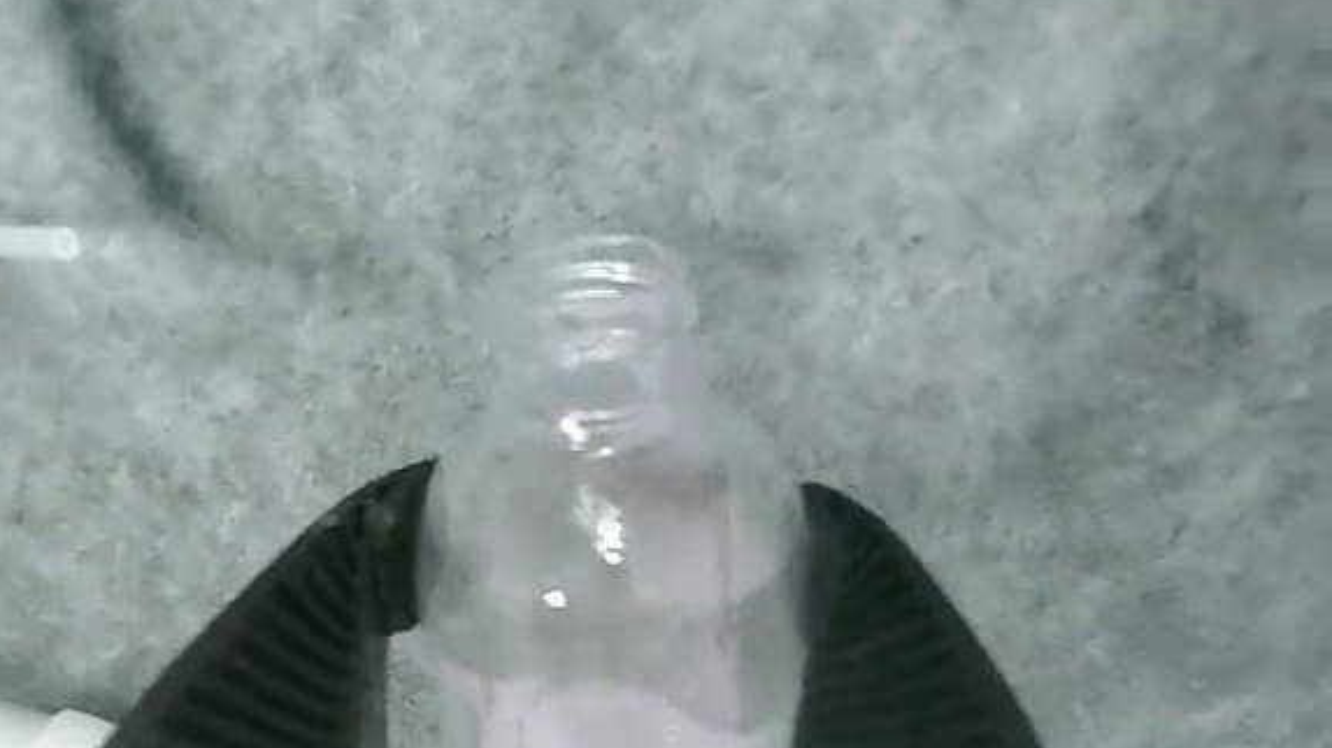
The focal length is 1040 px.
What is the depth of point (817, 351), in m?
0.12
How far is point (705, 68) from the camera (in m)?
0.11
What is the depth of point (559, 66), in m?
0.11
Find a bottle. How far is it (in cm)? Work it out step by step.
Pixel: (612, 554)
Edges: (419, 566), (803, 566)
Span in pixels = 803 − 419 = 384 px
Physical span ≈ 4.4 cm
Distance = focal length × physical span / span in pixels = 1040 × 4.4 / 384 = 11.9 cm
